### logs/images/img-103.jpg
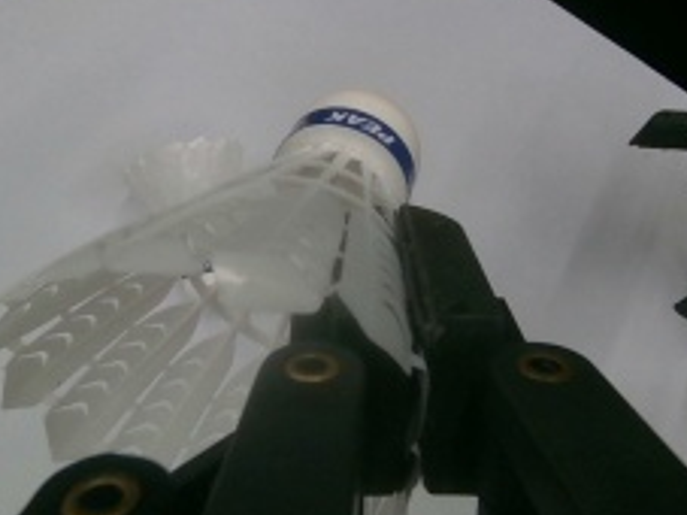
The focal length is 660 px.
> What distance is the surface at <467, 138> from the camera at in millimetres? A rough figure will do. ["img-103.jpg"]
431
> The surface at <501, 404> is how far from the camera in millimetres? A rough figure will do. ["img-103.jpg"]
70
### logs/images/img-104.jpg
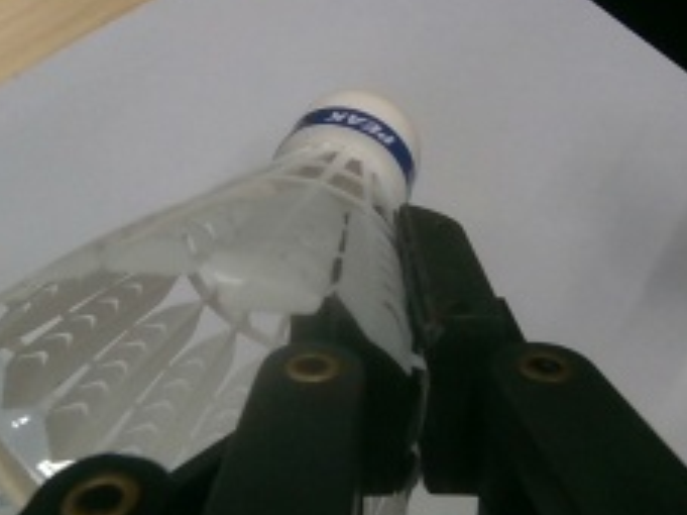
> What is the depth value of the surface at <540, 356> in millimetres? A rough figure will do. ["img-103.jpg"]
75
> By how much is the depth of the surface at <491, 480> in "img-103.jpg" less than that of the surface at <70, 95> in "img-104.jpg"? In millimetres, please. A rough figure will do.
319
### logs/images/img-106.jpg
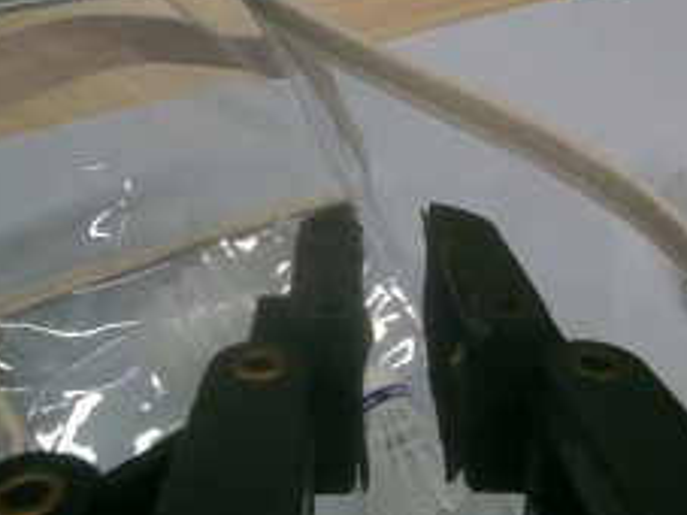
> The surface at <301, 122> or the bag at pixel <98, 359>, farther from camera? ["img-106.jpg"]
surface at <301, 122>
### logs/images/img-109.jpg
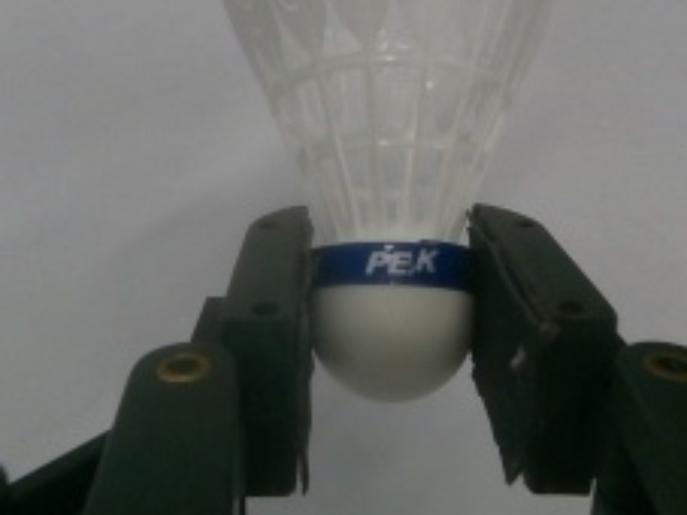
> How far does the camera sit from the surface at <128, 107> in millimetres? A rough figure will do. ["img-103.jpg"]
373
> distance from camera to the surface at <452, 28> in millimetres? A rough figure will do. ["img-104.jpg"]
498
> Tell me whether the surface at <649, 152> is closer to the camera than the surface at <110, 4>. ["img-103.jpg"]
nope
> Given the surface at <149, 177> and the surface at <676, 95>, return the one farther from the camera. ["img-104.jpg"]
surface at <676, 95>
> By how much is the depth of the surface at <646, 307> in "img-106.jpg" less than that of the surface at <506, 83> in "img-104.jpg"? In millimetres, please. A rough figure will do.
118
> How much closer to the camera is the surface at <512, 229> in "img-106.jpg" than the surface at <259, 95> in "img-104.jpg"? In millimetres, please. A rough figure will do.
57
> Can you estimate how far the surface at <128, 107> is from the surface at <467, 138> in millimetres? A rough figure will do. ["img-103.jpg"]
214
